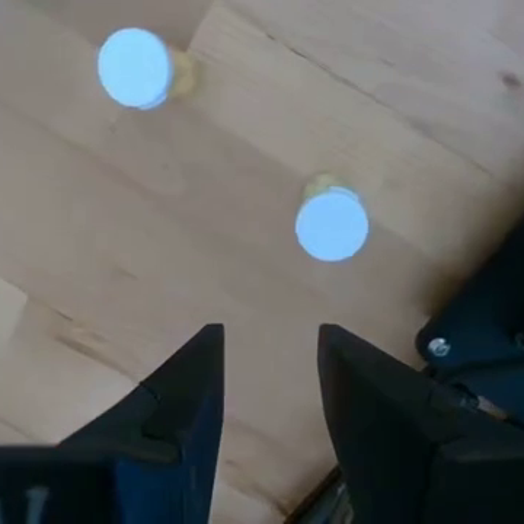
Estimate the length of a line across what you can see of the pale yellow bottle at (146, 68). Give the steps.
True span ≈ 2.6 cm
Endpoints: (125, 105), (164, 40)
Span in pixels = √((164 - 125)² + (105 - 40)²) = 76 px
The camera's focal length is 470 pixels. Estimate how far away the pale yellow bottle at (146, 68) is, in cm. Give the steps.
Distance from the camera = focal length · true span / span in pixels = 470 · 2.6 / 76 = 16.1 cm
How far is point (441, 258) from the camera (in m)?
0.234
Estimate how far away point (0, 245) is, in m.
0.273
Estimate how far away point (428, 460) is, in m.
0.064
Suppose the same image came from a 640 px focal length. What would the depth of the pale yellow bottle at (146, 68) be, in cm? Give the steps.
Distance from the camera = focal length · true span / span in pixels = 640 · 2.6 / 76 = 21.9 cm
